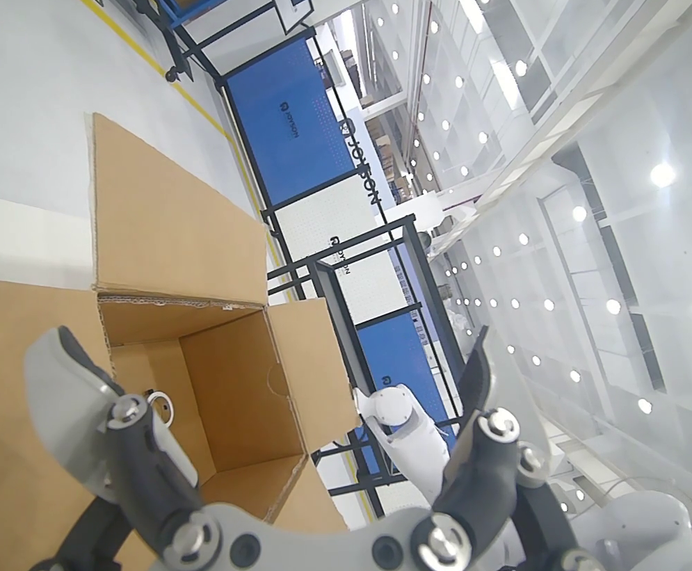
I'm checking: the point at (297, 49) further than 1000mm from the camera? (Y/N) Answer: Y
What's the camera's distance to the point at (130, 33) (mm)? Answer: 1994mm
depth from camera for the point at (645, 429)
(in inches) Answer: 170.6in
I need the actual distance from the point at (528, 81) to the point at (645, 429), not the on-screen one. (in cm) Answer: 474.1cm
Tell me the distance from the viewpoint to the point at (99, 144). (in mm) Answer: 195mm
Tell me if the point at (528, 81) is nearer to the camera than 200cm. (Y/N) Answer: N
